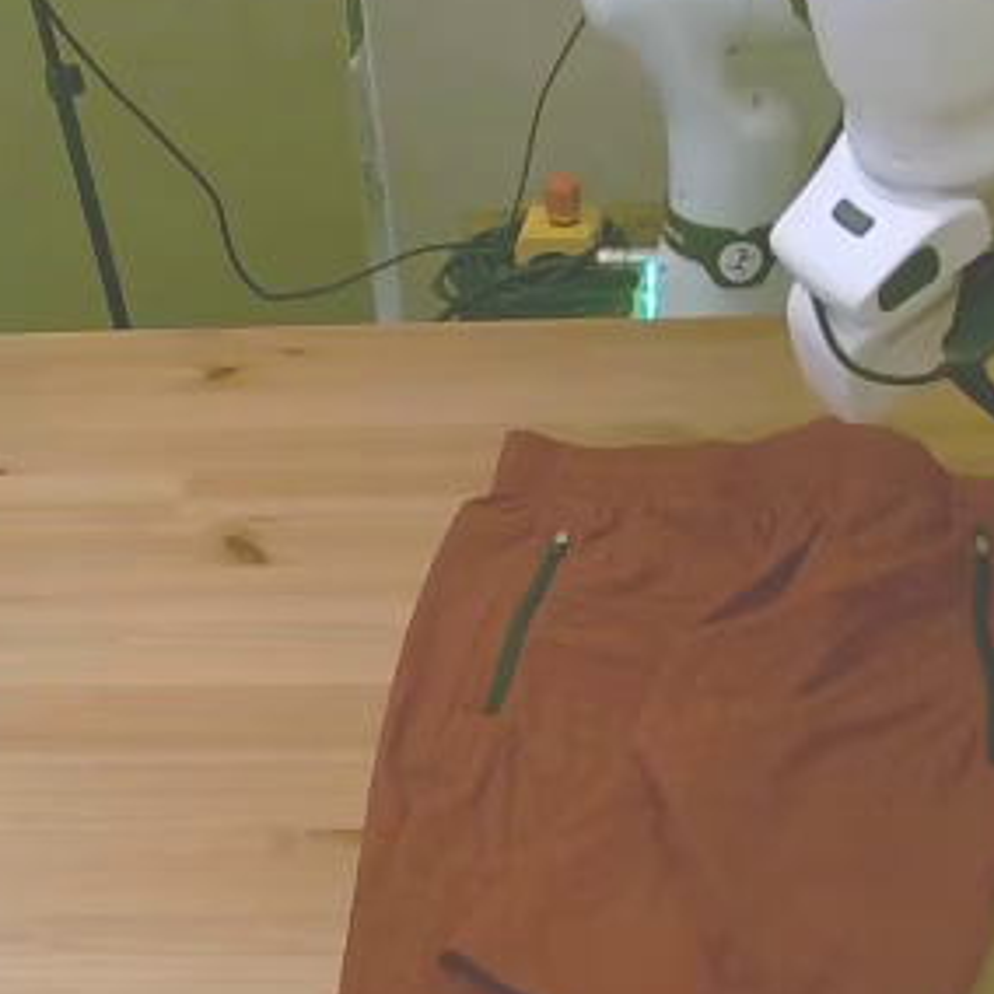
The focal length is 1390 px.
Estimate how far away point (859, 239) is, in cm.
57.7
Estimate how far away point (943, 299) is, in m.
0.621
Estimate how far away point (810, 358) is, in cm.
62.5
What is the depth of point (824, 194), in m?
0.597
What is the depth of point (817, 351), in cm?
61.4
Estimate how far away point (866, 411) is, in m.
0.639
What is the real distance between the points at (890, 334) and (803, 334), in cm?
3.9
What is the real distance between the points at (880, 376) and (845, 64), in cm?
16.4
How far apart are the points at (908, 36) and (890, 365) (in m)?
0.179
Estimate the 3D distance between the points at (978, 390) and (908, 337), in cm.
9.0
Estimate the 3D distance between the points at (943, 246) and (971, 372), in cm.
13.1
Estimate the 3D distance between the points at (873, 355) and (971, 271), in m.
0.059
